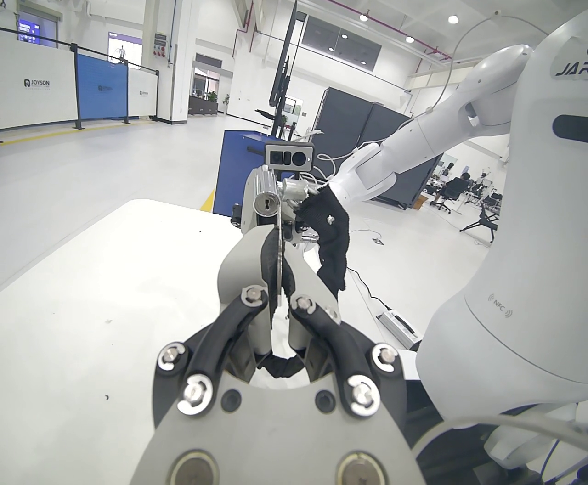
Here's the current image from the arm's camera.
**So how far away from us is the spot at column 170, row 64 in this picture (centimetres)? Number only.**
432.8

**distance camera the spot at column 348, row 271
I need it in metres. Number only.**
1.921

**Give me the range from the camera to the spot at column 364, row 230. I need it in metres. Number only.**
2.894

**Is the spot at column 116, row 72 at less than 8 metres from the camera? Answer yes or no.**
Yes

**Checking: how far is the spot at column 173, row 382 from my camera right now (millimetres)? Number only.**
65

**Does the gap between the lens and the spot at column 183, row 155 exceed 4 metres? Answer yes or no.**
No

